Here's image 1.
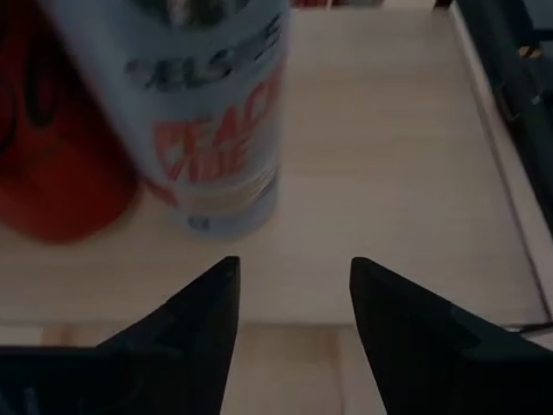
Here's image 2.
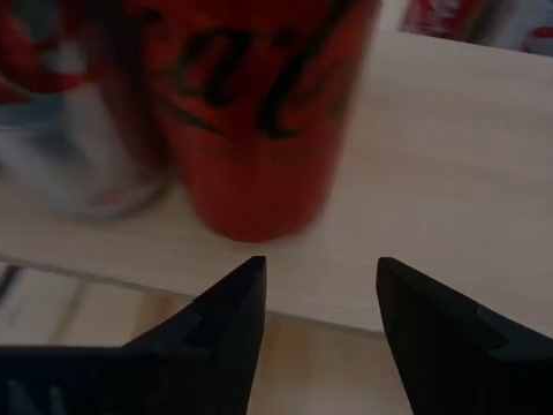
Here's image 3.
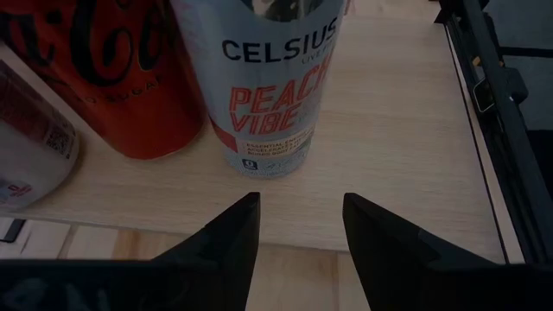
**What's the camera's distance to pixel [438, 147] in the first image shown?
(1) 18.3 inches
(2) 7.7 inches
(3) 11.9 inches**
(2)

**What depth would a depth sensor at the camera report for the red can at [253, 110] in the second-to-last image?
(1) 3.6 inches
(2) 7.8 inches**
(1)

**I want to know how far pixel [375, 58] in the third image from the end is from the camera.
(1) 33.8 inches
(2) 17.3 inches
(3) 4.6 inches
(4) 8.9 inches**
(4)

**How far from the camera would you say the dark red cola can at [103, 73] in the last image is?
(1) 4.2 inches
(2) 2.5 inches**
(1)

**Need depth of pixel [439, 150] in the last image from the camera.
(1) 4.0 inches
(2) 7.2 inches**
(2)

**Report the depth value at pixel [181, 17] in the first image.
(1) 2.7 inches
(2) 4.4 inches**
(1)

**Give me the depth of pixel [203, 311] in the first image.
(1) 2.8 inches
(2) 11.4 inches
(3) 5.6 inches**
(1)

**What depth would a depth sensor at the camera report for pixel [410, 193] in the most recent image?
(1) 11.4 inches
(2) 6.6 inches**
(2)

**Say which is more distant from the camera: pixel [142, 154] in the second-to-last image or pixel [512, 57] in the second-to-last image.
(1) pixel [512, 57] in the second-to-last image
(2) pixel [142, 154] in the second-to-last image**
(1)

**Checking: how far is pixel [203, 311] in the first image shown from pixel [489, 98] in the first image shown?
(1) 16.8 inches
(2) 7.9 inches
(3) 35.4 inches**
(2)

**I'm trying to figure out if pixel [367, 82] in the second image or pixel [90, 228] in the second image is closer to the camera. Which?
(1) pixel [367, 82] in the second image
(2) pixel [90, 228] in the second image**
(2)

